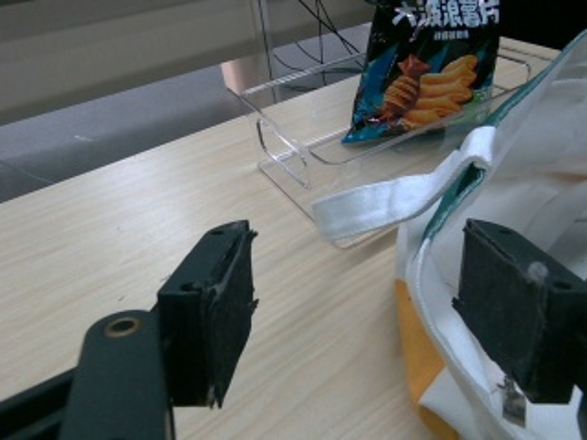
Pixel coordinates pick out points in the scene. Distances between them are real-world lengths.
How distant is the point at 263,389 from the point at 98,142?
6.111 feet

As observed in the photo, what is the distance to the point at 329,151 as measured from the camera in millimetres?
414

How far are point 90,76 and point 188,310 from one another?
1.53m

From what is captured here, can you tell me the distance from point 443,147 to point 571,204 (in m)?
0.14

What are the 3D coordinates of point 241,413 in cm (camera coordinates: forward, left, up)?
(22.6, 2.9, -10.8)

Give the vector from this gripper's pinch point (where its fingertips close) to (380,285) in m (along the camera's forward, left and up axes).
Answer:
(0.168, -0.043, -0.039)

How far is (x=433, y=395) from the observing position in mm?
169

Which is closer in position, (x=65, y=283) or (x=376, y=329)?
(x=376, y=329)

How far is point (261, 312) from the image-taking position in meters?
0.28

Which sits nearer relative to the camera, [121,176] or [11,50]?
[121,176]

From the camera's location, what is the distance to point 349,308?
0.27 meters

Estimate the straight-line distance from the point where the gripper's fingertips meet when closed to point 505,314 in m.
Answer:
0.04

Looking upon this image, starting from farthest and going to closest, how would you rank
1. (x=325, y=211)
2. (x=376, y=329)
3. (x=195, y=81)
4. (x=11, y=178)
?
(x=195, y=81) → (x=11, y=178) → (x=376, y=329) → (x=325, y=211)

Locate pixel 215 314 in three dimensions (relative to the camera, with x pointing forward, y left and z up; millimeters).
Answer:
(73, 14, -17)

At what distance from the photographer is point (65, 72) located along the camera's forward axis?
1323 millimetres

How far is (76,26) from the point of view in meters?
1.27

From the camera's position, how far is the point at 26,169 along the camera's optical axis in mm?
1722

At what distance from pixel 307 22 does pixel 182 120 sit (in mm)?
733

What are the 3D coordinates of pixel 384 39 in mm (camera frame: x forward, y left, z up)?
(334, -78, 154)

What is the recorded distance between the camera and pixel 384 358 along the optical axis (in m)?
0.24

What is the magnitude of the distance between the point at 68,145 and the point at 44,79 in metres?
0.58

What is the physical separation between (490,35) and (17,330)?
43.7cm

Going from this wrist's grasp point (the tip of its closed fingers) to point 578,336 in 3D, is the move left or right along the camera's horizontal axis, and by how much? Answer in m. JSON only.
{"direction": "right", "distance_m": 0.030}

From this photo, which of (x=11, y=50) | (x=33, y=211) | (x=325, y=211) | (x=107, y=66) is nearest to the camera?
(x=325, y=211)

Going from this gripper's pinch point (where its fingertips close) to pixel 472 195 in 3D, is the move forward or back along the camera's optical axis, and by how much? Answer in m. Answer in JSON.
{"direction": "forward", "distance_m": 0.037}

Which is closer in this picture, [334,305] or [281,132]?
[334,305]

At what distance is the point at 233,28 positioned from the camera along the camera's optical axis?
1.50 metres
